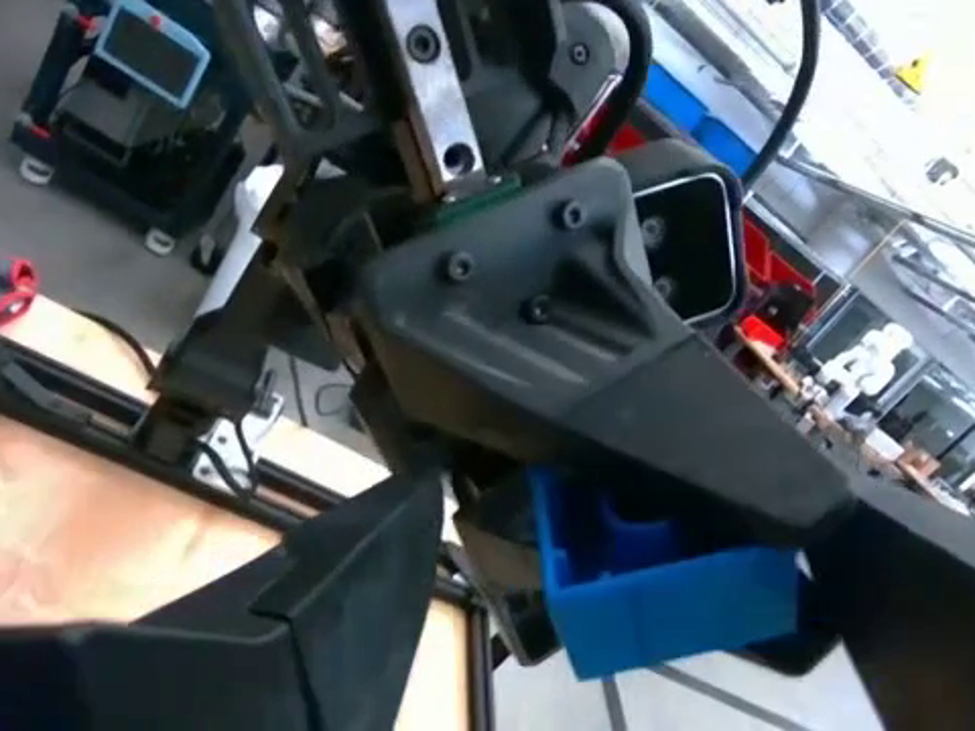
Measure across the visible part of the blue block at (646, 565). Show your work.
Physical size: about 3.3 cm
Opposite edges: (542, 577), (782, 550)
Size in the image = sqrt((782 - 542)^2 + (577 - 550)^2) = 242 px
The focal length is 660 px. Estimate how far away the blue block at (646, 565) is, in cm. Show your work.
Distance from the camera = focal length * physical size / size in the image = 660 * 3.3 / 242 = 9.0 cm
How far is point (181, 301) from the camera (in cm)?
233.4
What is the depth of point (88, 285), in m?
2.073
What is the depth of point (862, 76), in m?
4.164
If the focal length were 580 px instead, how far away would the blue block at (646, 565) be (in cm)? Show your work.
Distance from the camera = focal length * physical size / size in the image = 580 * 3.3 / 242 = 7.9 cm
